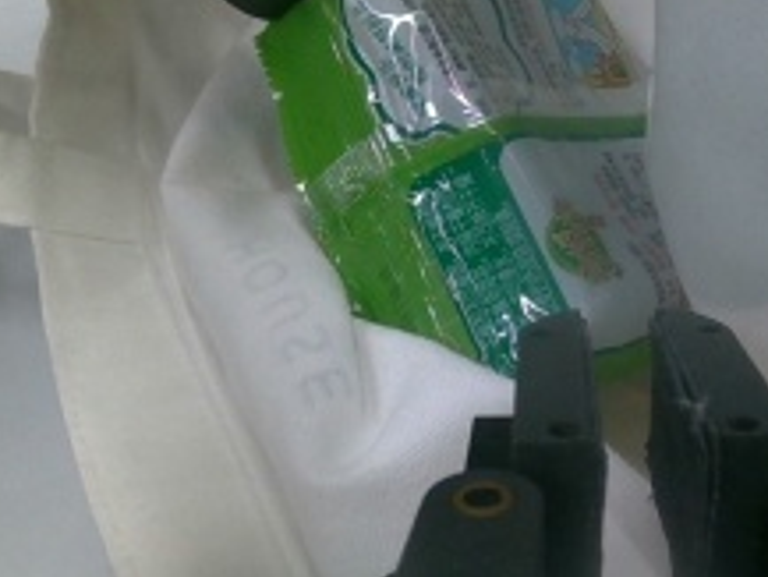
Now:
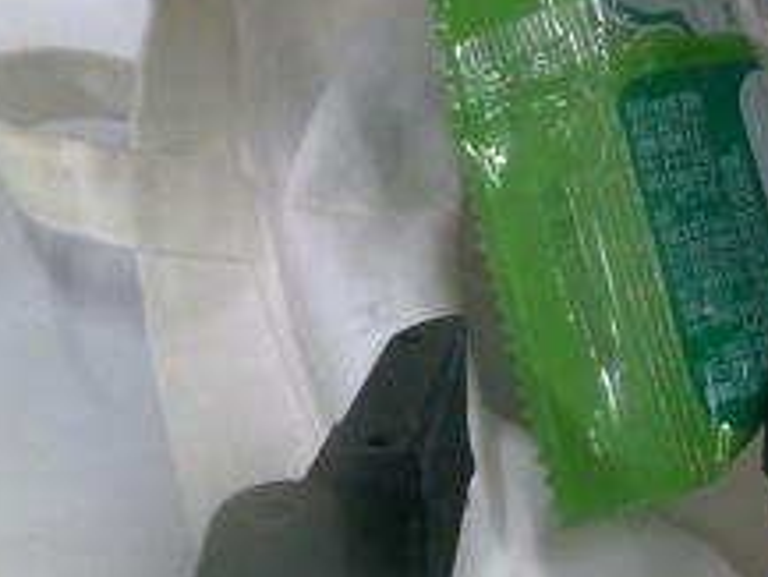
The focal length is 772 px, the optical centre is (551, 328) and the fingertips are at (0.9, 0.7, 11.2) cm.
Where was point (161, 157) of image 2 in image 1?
[58, 147]
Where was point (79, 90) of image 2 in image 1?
out of view
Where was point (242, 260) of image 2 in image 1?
[137, 243]
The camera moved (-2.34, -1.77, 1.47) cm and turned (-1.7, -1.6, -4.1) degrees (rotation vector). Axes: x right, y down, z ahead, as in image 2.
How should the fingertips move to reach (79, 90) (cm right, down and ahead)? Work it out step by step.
Same point in image 1: out of view, so can't triangulate
Depth ≈ 22.0 cm
Right of the camera ≈ -13.6 cm
Down from the camera ≈ -6.9 cm
Offset = (right, down, depth) − fingertips = (-13.6, -6.9, 22.0) − (0.9, 0.7, 11.2) = (-14.5, -7.6, 10.8) cm
Would the fingertips close on that exact spot? no
